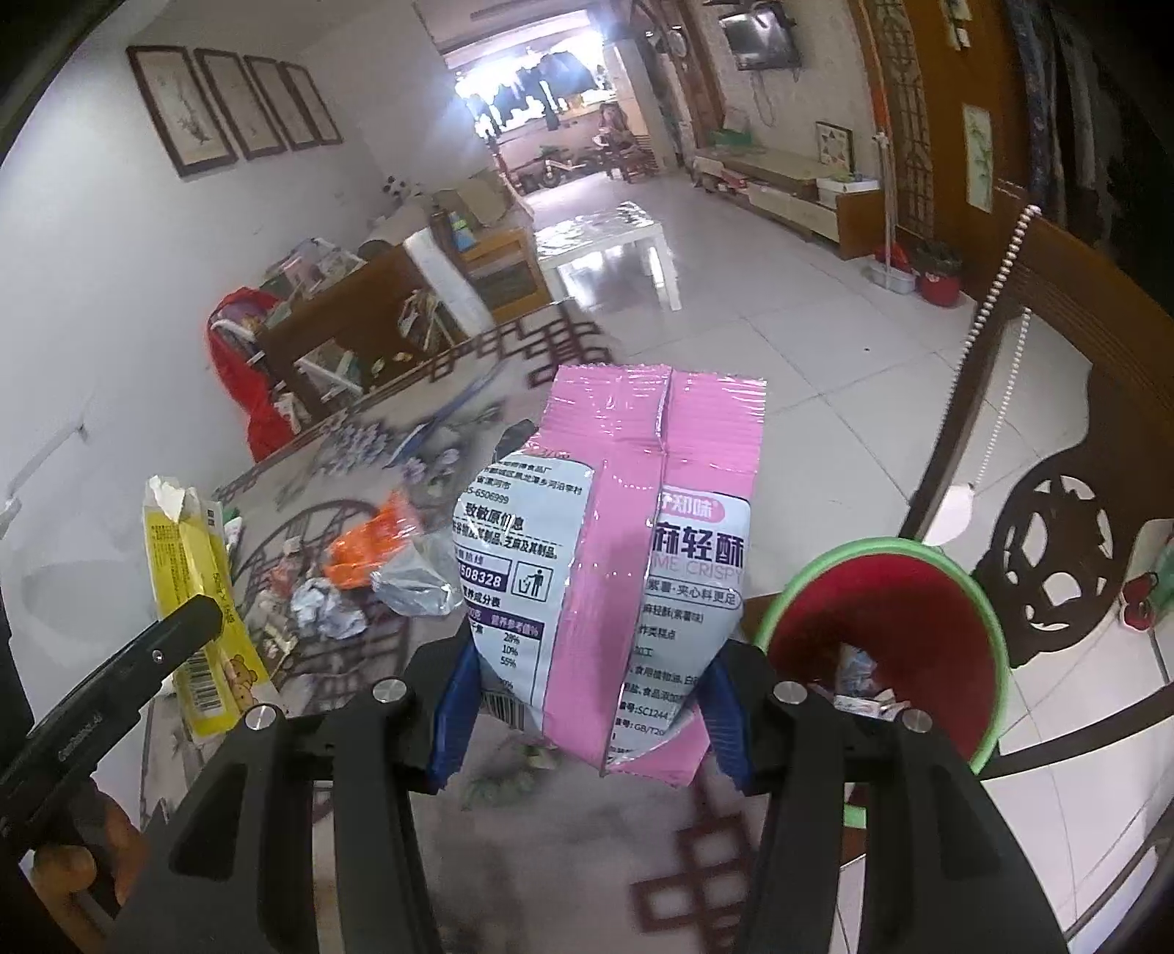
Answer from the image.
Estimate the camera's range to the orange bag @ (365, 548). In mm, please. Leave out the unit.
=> 371
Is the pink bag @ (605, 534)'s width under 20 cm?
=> Yes.
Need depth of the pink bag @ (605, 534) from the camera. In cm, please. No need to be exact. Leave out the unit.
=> 10
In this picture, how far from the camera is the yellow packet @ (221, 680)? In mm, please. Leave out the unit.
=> 135
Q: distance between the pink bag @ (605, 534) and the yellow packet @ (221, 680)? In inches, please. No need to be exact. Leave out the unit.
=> 7
